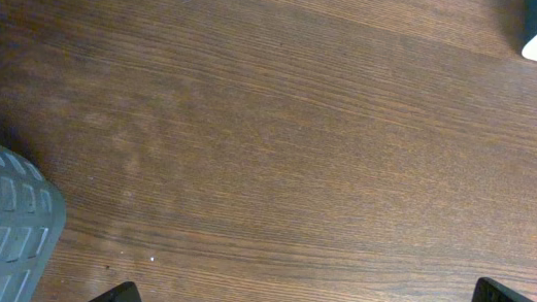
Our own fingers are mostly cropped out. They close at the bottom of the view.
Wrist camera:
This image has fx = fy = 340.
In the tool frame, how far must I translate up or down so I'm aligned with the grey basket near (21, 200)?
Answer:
3.1 cm down
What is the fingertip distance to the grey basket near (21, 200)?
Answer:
21.6 cm
